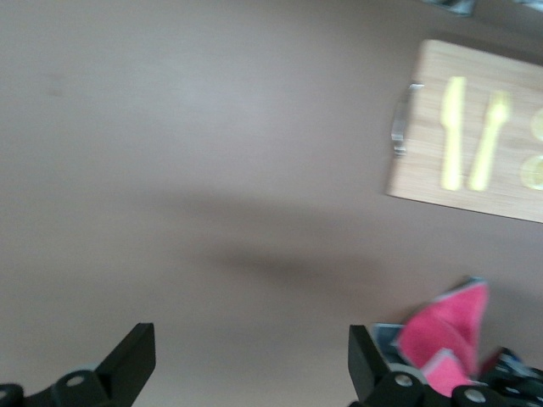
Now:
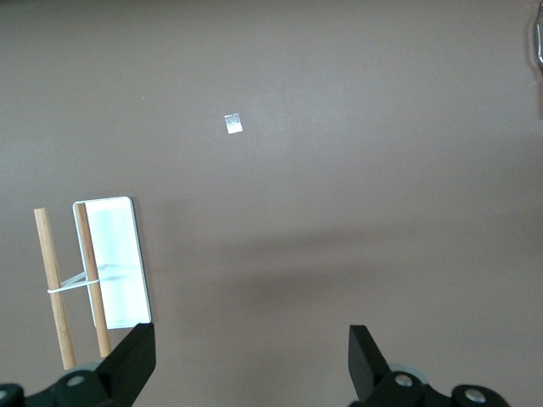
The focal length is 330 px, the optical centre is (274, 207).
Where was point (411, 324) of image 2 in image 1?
[201, 360]
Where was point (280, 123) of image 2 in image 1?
[109, 108]
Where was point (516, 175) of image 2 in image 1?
[341, 242]
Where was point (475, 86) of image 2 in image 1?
[329, 142]
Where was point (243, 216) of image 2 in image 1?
[36, 201]
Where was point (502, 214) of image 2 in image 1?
[318, 276]
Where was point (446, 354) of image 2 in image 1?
[229, 395]
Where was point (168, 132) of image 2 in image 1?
out of view
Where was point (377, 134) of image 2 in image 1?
[216, 157]
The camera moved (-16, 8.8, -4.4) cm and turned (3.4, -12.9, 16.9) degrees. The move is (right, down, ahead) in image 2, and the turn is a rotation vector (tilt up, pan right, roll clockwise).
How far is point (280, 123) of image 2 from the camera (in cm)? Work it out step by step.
In image 1: (109, 108)
Lens distortion: small
Without the rotation = (109, 108) rotated by (-3.4, 12.9, -16.9) degrees = (178, 173)
Disparity in x = 178 - 280 = -102 px
Pixels from centre = 178 - 274 = -96 px
Depth = (focal length × move right - pixels from centre × move ahead) / disparity = (330 × (-16) - (-96) × (-4.4)) / (-102) = (-5280 - 422.4) / (-102) = -5702.4 / (-102) = 55.9 cm
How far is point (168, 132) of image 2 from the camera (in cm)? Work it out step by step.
In image 1: out of view, so can't triangulate
Depth ≈ 56.3 cm
